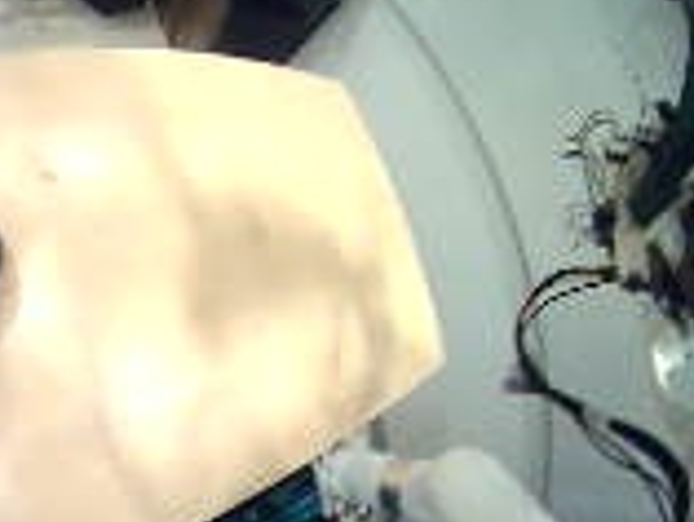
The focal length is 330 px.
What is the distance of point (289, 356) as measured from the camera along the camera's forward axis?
19.29 inches

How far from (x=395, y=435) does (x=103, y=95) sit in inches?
64.48

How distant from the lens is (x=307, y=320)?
537mm

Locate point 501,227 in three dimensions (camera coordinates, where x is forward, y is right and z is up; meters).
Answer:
(1.147, 0.520, 0.123)

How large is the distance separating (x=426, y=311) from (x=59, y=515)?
0.82m

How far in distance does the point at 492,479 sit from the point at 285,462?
286 millimetres

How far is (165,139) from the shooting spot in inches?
17.61

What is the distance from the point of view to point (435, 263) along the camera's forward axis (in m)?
1.31

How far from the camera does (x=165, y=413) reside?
12.69 inches

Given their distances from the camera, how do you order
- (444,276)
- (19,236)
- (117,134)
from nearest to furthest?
(19,236) → (117,134) → (444,276)

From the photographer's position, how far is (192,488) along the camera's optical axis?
314mm

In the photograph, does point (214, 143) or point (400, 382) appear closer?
point (214, 143)

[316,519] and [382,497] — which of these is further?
[316,519]

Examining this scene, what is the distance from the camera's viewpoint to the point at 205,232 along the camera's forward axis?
446 mm

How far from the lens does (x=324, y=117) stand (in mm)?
772

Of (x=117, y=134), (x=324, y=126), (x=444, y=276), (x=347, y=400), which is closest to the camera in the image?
(x=117, y=134)

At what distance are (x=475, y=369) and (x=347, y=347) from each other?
849mm

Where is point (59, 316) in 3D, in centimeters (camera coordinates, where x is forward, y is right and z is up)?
(26.5, -30.7, -4.8)

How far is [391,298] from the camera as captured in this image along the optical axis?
0.73 m

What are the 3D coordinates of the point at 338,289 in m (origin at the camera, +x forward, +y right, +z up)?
(0.615, -0.015, -0.051)

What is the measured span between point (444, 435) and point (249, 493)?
3.860 ft

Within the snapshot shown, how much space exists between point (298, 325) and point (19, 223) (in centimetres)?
42.2

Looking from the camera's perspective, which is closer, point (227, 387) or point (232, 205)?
point (227, 387)
